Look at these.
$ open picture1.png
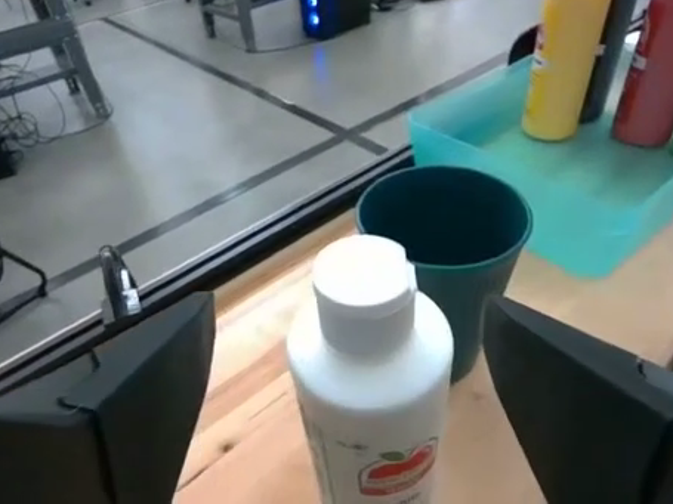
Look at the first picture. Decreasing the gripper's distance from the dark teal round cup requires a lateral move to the right.
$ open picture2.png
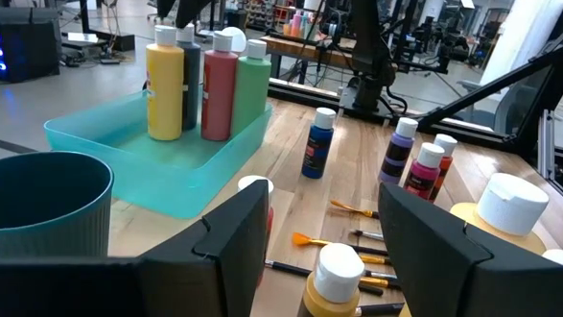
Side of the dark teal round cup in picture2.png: left.
